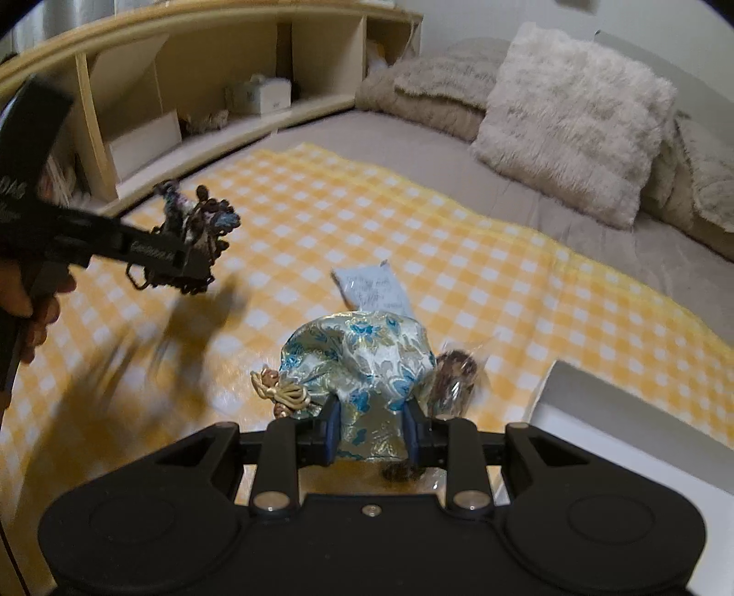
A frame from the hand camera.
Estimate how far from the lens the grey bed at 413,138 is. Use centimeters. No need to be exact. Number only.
67

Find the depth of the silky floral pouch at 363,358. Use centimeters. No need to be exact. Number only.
13

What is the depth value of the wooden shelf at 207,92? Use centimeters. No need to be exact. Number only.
63

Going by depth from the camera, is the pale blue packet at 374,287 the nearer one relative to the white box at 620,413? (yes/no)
no

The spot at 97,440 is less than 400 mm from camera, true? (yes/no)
yes

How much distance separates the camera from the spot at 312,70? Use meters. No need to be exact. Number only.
0.79

